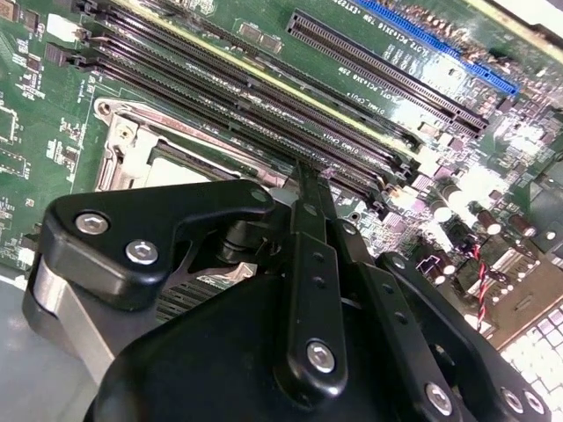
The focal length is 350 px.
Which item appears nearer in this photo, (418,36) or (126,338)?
(126,338)

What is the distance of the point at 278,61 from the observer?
140 mm

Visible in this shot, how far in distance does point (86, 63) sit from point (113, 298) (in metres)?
0.11

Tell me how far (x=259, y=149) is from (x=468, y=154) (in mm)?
95

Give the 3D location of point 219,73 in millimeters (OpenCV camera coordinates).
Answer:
(-25, -55, 141)

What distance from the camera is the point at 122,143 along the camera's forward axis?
0.15m

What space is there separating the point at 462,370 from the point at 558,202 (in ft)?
0.37

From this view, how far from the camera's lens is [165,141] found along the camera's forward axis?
0.15 m

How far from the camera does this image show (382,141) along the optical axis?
15.1 centimetres

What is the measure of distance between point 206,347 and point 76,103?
13.9 cm

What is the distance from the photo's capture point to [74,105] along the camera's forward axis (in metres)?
0.15

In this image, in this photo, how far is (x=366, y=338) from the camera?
8.1cm

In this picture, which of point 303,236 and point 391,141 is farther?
point 391,141

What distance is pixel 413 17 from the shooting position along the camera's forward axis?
0.11m

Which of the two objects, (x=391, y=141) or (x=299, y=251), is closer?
(x=299, y=251)

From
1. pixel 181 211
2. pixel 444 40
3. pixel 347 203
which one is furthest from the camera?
pixel 347 203

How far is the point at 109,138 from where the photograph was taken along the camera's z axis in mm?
155

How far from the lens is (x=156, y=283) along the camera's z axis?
69 mm

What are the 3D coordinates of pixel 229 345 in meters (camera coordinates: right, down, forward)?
(-0.010, 0.026, 0.065)

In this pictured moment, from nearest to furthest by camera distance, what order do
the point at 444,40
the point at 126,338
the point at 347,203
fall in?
the point at 126,338
the point at 444,40
the point at 347,203

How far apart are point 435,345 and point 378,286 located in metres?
0.03

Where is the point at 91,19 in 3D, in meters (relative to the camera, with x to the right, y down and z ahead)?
(-0.070, -0.070, 0.127)

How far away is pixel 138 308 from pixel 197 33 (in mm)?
109
